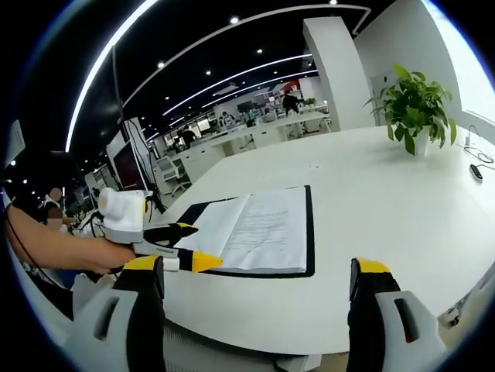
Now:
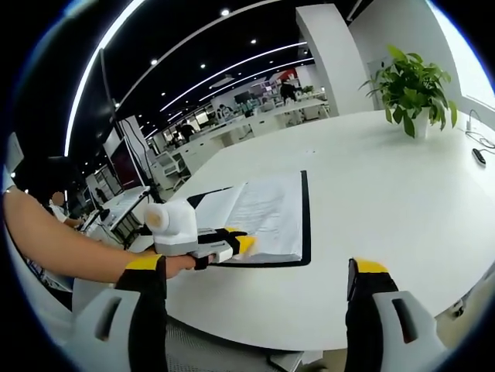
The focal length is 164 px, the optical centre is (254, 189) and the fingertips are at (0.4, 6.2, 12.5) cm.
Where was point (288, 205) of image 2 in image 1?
[293, 219]
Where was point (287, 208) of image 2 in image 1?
[292, 222]
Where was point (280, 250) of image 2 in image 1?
[285, 262]
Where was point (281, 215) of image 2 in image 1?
[287, 228]
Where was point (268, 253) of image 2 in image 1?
[274, 264]
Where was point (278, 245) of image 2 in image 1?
[283, 256]
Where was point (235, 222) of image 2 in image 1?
[240, 232]
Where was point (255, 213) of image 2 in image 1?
[261, 224]
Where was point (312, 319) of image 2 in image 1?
[317, 326]
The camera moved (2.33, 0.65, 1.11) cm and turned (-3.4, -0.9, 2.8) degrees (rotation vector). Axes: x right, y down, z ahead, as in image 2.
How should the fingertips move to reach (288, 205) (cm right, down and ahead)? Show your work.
Same point in image 1: (293, 219)
Lens distortion: small
Without the rotation = (293, 219) rotated by (3.4, 0.9, -2.8) degrees = (297, 207)
Disparity in x = 297 − 288 = 9 px, too small to triangulate
Depth by eye ≈ 35.7 cm
Right of the camera ≈ 7.7 cm
Down from the camera ≈ 3.7 cm
Offset = (right, down, depth) − fingertips = (7.7, 3.7, 35.7) − (0.4, 6.2, 12.5) = (7.3, -2.5, 23.2) cm
Is that point where the fingertips would close? no
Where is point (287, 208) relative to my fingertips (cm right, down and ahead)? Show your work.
Same point in image 1: (292, 222)
Lens distortion: small
Without the rotation = (292, 222) rotated by (3.4, 0.9, -2.8) degrees = (296, 210)
Disparity in x = 296 − 287 = 9 px, too small to triangulate
Depth by eye ≈ 35.1 cm
Right of the camera ≈ 7.3 cm
Down from the camera ≈ 4.3 cm
Offset = (right, down, depth) − fingertips = (7.3, 4.3, 35.1) − (0.4, 6.2, 12.5) = (6.9, -1.9, 22.6) cm
Is that point where the fingertips would close? no
